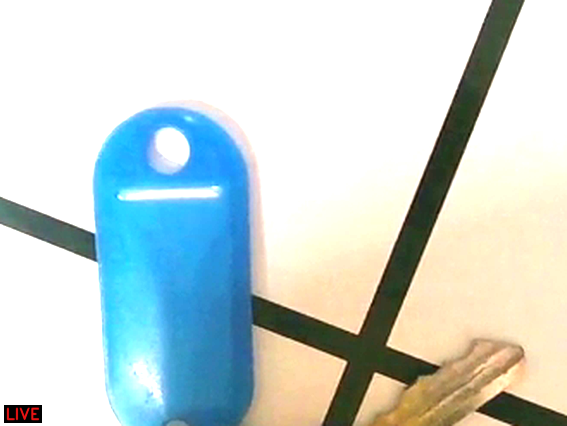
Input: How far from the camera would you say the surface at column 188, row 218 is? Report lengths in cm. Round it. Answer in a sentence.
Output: From the look of it, the surface at column 188, row 218 is 9cm from the camera.
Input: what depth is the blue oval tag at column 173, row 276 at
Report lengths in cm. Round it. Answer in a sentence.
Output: In this image, the depth of the blue oval tag at column 173, row 276 is roughly 9cm.
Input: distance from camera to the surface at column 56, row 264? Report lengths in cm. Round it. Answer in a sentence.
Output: The distance from the camera to the surface at column 56, row 264 is 10cm.
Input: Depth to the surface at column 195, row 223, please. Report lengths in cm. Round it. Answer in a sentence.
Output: The surface at column 195, row 223 appears at a camera distance of 9cm.
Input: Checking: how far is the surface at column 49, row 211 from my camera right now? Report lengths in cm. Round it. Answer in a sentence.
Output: From the viewpoint of this photo, the surface at column 49, row 211 is 10cm away.
